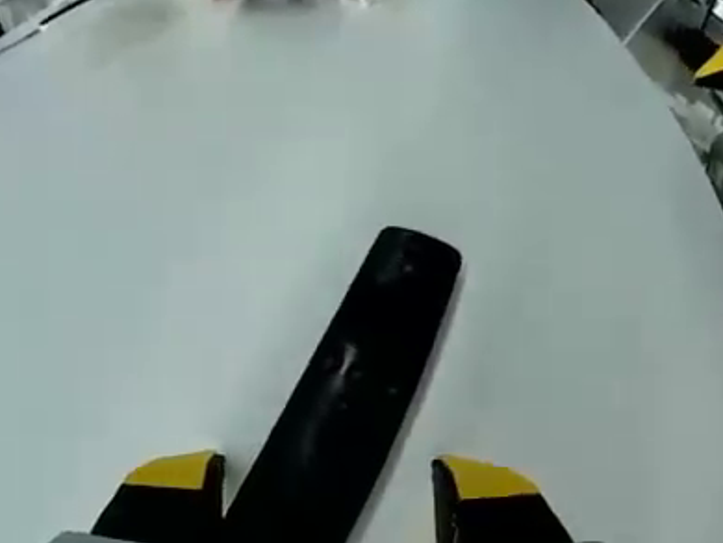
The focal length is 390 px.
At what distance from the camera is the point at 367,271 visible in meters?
0.157

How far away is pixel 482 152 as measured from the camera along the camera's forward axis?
0.219 meters

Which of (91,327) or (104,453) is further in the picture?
(91,327)

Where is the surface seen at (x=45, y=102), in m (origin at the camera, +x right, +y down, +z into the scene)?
(-0.291, -0.157, 0.250)

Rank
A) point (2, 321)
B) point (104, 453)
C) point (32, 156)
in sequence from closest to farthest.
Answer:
point (104, 453) < point (2, 321) < point (32, 156)

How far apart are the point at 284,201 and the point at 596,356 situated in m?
0.166

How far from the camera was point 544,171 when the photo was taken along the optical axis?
215 mm

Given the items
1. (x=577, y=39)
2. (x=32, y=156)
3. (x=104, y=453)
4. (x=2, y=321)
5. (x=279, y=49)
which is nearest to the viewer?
(x=104, y=453)

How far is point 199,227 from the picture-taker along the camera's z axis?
178mm

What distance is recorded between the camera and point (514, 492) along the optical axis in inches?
3.27

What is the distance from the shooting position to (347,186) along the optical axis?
0.645ft

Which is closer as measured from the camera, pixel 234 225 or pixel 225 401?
pixel 225 401

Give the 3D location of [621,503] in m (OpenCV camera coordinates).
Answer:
(0.110, 0.096, 0.115)

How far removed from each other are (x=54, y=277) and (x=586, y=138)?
1.143ft

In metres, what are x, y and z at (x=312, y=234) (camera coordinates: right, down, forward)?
(-0.022, -0.017, 0.179)

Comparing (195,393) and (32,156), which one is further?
(32,156)

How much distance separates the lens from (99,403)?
5.01 inches

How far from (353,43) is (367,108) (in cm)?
10.5

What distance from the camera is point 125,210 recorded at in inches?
7.16

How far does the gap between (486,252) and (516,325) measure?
3.8 centimetres

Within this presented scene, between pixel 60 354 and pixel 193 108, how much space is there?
180 millimetres

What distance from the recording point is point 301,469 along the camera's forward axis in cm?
11.6

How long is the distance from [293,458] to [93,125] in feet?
0.873
